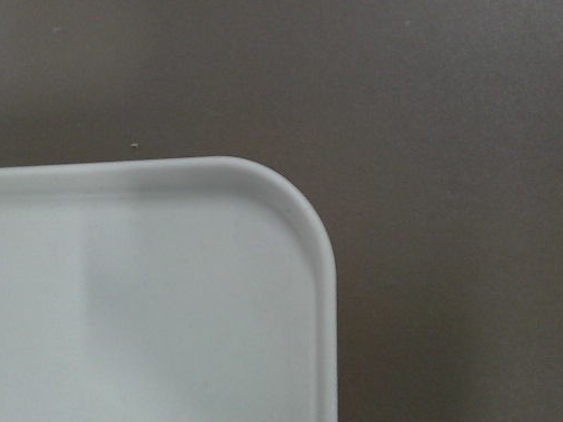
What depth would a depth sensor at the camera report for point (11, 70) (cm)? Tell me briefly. Around 26.4 cm.
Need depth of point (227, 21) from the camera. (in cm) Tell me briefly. About 24.2 cm.
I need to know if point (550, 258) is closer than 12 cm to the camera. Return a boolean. false
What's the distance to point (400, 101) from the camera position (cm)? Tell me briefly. 22.4 cm.
